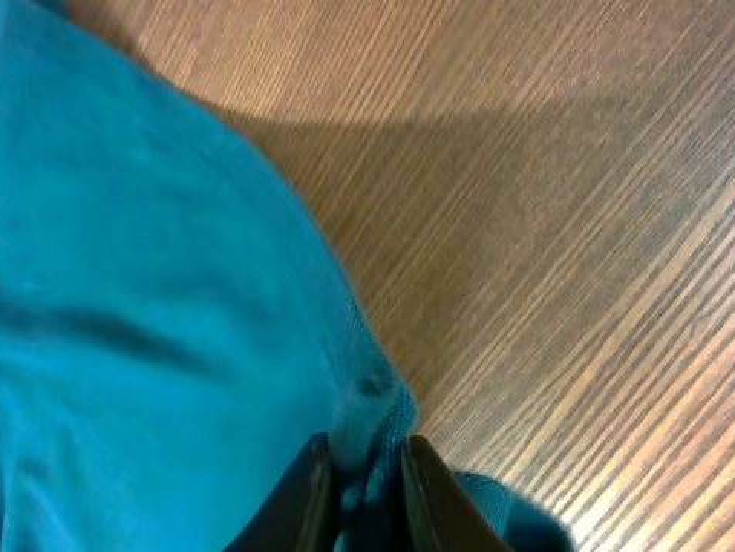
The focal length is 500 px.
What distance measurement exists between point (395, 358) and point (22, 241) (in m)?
0.218

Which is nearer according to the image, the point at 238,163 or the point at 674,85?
the point at 674,85

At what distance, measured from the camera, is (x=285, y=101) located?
22.4cm

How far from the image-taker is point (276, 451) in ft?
0.775

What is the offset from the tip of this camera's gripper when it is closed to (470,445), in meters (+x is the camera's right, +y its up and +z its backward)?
(0.042, -0.037, -0.114)

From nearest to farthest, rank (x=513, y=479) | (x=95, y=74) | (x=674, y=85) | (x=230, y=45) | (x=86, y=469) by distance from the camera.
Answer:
(x=674, y=85)
(x=513, y=479)
(x=230, y=45)
(x=95, y=74)
(x=86, y=469)

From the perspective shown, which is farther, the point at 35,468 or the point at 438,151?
the point at 35,468

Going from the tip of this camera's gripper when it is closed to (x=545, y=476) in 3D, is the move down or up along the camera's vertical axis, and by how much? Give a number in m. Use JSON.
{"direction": "down", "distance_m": 0.047}

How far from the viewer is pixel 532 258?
0.643ft

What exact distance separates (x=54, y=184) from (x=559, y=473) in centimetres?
28.4

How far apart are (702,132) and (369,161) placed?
0.125 metres

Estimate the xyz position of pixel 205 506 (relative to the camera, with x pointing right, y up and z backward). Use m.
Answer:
(-0.082, -0.117, -0.253)

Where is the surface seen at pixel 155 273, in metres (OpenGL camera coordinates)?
(-0.106, 0.001, -0.251)

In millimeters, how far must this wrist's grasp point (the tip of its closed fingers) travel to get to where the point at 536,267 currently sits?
126

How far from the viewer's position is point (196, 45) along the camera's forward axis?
0.773 ft

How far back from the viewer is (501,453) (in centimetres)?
20.6

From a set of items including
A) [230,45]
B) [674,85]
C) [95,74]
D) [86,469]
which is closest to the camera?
[674,85]

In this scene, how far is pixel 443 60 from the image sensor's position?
0.659 feet

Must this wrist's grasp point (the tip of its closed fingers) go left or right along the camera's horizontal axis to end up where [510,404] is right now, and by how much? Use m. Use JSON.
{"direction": "right", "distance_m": 0.057}

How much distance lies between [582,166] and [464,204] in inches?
1.84

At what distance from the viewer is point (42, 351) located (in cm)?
27.3

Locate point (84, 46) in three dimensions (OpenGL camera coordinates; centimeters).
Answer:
(-14.3, 11.6, -25.2)

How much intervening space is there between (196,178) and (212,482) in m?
0.151

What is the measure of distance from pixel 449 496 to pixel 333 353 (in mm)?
160

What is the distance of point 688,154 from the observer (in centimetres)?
17.6

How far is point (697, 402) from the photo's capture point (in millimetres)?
181

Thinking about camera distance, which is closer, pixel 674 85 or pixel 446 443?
pixel 674 85
